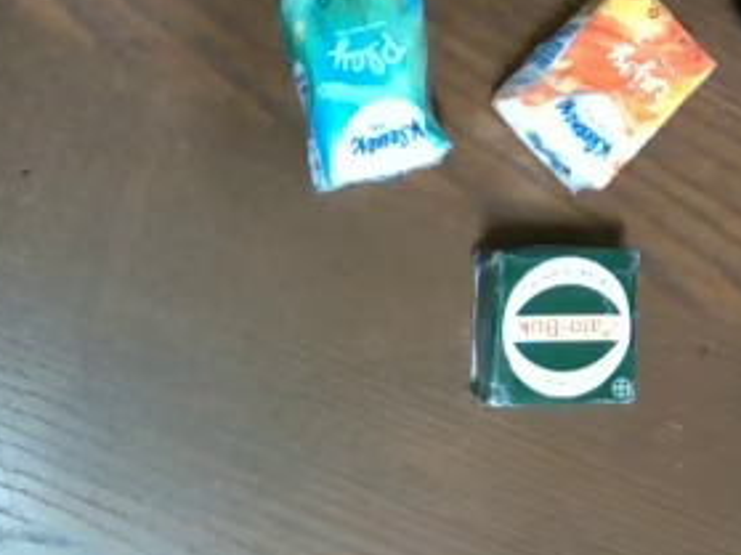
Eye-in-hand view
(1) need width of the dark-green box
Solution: 0.066 m
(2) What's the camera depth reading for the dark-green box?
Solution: 0.341 m
